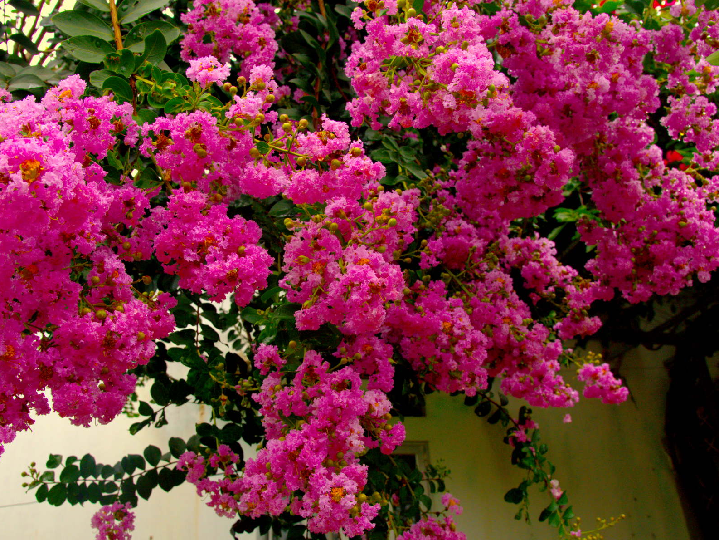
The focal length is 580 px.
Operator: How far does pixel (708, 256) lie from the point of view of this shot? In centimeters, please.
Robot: That's 82.4 cm.
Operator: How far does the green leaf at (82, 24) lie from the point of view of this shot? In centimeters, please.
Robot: That's 63.1 cm.
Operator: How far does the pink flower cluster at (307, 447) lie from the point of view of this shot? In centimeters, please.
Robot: That's 56.4 cm.
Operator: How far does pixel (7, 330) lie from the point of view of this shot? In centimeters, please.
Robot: That's 49.9 cm.
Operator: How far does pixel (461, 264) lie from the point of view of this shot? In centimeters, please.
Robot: That's 83.4 cm.
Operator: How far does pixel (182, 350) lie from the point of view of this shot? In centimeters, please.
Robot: That's 73.0 cm.
